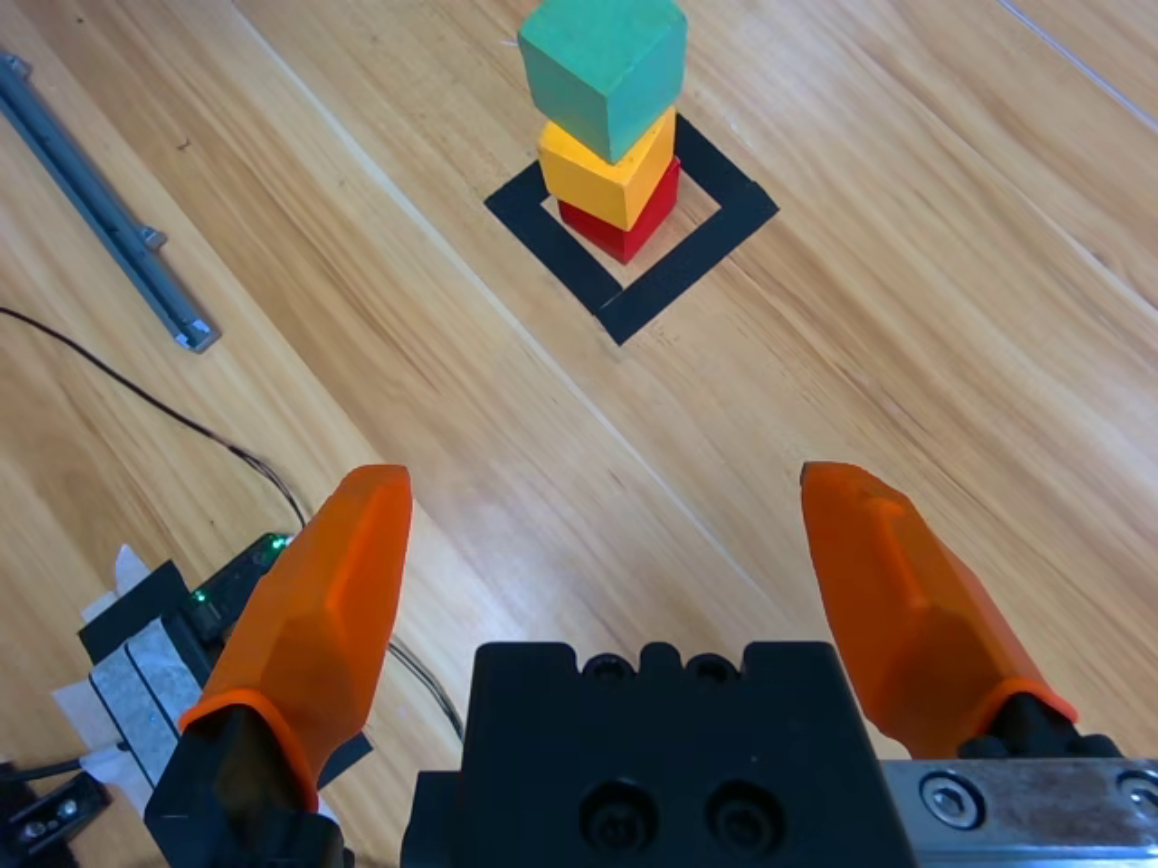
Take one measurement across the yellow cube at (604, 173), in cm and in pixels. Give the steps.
True size ≈ 5.2 cm
Edges: (544, 182), (668, 165)
Size in the image = √((668 − 544)² + (182 − 165)²) = 125 px
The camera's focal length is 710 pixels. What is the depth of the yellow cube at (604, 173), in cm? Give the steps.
Depth = focal length × true size ÷ size in the image = 710 × 5.2 ÷ 125 = 29.5 cm
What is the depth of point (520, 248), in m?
0.35
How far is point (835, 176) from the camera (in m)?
0.34
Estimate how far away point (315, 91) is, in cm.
37.1
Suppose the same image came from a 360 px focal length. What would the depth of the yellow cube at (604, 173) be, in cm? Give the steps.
Depth = focal length × true size ÷ size in the image = 360 × 5.2 ÷ 125 = 15.0 cm
